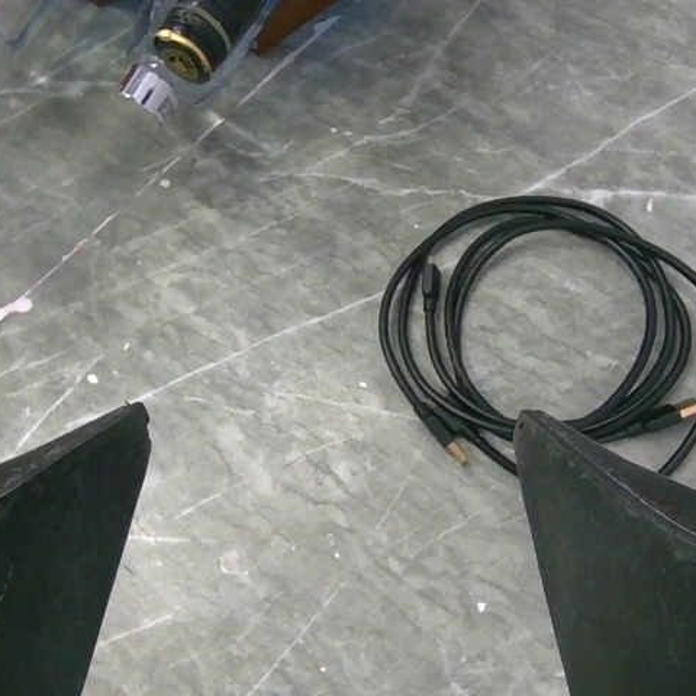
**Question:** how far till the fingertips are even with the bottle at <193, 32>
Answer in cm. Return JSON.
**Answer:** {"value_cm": 19.0}

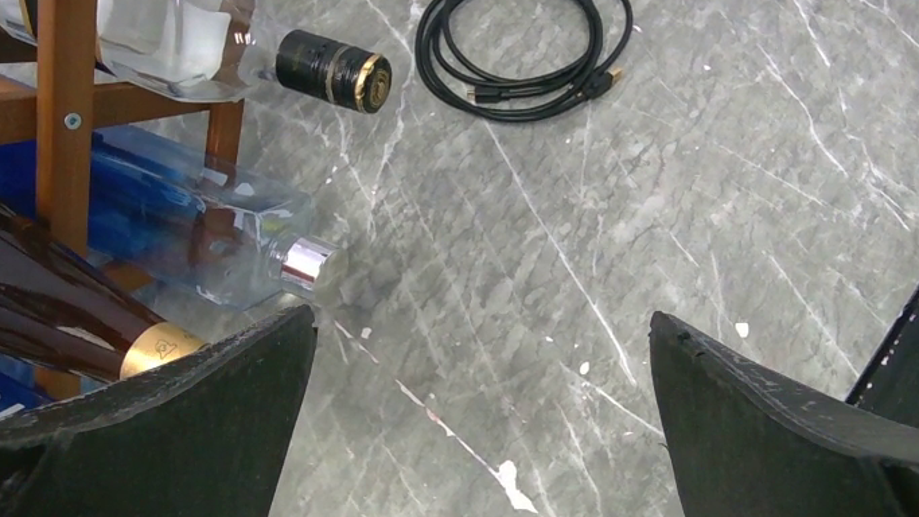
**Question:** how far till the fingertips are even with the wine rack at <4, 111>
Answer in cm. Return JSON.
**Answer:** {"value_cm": 11.8}

